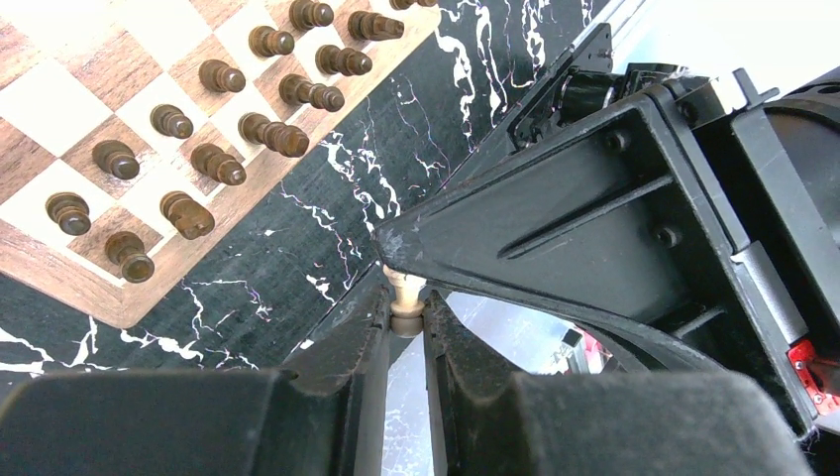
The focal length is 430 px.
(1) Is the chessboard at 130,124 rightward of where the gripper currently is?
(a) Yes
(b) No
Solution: b
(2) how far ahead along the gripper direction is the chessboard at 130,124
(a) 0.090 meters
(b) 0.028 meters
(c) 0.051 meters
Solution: a
